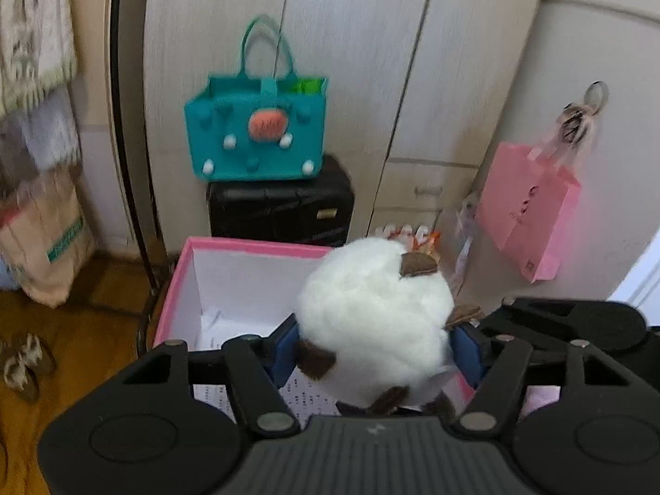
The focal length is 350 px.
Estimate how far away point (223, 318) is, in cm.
31.2
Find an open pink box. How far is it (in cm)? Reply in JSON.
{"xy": [241, 270], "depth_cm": 27.9}
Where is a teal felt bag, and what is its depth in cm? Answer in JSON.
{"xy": [260, 136], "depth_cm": 65.8}
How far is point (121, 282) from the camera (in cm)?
101.9
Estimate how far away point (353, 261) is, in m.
0.134
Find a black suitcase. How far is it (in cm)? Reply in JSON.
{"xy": [283, 210], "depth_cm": 77.8}
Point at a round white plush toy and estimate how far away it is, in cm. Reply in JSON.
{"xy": [371, 316], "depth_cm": 12.3}
